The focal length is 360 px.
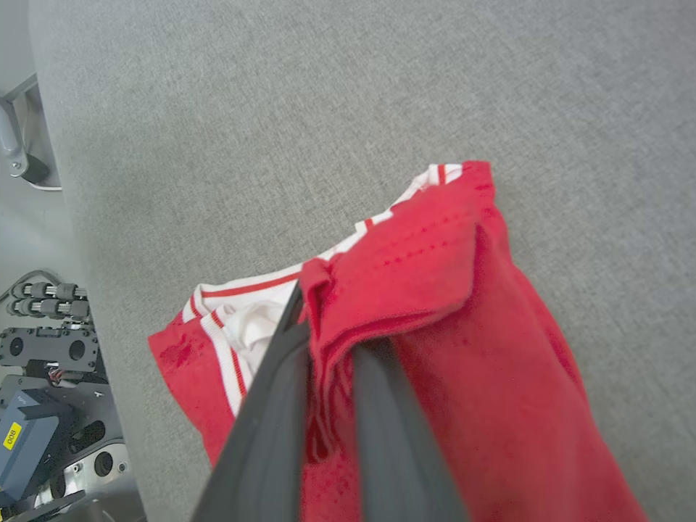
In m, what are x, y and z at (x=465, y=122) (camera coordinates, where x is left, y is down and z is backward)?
(-0.060, -0.072, -0.186)

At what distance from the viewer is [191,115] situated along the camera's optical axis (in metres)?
0.224

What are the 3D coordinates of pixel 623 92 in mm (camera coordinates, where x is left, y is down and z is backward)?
(-137, -84, -178)

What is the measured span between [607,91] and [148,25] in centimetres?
30.9

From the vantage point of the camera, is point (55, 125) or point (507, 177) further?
point (55, 125)

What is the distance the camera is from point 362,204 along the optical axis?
185 millimetres

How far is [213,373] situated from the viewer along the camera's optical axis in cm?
17.4

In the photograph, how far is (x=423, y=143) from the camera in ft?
0.612

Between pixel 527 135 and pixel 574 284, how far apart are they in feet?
0.250

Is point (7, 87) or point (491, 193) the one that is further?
point (7, 87)

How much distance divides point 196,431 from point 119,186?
0.554ft

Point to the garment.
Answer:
(444, 254)

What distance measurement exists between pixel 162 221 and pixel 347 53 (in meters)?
0.153

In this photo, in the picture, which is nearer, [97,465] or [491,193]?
[491,193]

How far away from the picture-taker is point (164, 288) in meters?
0.205

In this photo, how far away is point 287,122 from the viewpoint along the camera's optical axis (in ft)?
0.676

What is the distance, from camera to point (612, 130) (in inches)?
6.83

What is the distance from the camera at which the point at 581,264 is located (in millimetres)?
159
